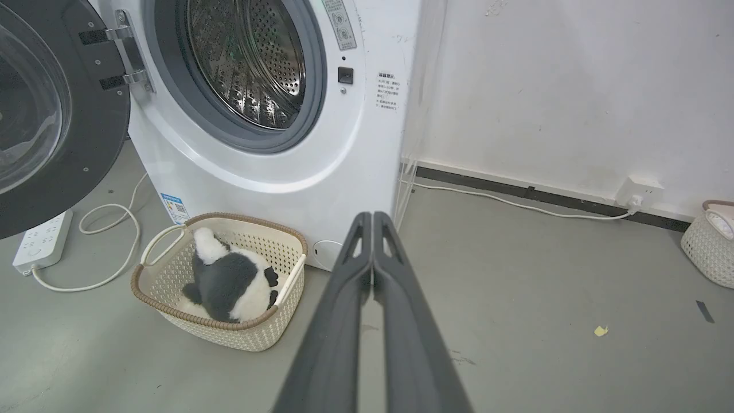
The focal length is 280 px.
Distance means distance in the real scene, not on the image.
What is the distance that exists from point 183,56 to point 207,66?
5.3 centimetres

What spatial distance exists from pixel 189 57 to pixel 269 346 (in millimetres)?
579

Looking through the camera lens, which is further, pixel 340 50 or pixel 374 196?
pixel 374 196

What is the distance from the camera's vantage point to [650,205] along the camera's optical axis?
824 millimetres

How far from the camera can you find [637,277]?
0.727 m

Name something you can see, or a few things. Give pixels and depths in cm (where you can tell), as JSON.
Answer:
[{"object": "power strip", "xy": [41, 241]}, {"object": "washing machine door", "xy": [52, 115], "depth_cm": 40.4}, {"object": "cream basket", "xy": [287, 275]}]

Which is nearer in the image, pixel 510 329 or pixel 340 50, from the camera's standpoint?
pixel 340 50

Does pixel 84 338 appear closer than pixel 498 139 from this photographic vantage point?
Yes

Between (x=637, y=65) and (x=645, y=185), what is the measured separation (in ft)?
1.143

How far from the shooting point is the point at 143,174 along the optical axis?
3.334 feet

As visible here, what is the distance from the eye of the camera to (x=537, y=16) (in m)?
0.681

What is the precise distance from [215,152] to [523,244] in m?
0.836

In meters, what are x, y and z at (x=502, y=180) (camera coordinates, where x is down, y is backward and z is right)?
(-0.078, -0.955, 0.462)

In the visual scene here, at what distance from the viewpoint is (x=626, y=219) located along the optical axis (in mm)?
910

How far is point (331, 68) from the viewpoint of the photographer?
404 mm

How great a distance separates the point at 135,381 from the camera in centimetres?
50.0

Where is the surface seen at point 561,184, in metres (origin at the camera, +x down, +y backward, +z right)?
(-0.062, -0.907, 0.635)

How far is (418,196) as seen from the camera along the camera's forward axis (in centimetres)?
97.6
